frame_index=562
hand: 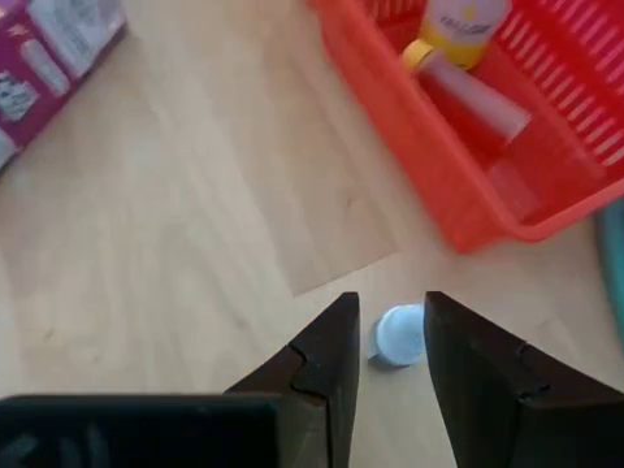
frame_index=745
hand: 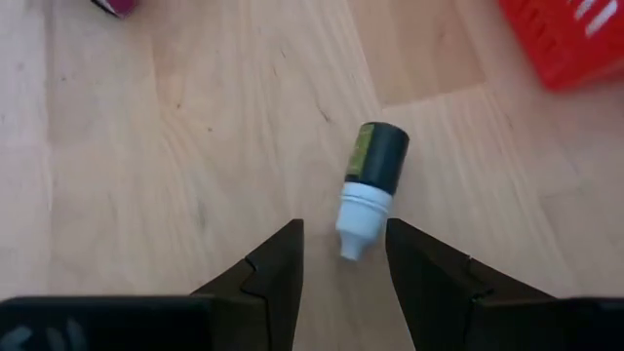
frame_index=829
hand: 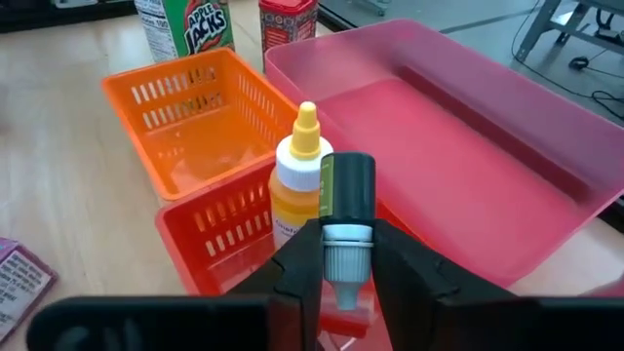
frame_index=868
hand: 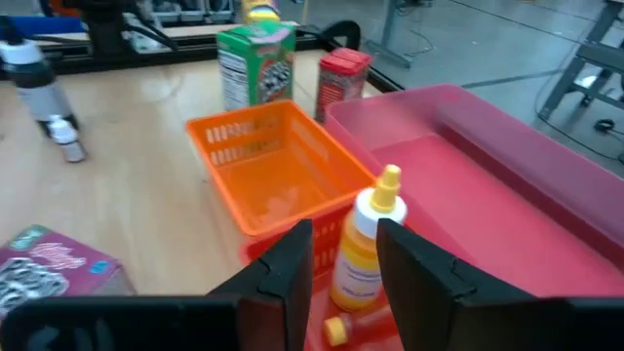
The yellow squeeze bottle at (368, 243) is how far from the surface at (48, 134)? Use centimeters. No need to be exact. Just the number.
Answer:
37
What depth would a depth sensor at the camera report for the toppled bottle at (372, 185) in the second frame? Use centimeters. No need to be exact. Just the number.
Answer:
10
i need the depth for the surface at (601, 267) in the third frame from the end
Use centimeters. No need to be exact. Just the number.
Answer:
11
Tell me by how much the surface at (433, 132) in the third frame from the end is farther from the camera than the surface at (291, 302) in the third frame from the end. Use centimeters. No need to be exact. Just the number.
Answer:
5
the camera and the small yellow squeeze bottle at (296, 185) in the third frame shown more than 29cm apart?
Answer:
No.
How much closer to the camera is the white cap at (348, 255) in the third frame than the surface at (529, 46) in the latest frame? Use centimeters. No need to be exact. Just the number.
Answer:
344
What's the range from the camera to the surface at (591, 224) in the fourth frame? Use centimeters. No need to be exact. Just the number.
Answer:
28
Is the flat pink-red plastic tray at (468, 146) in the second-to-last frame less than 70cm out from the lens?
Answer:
Yes.
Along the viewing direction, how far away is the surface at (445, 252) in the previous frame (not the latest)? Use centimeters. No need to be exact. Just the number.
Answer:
16
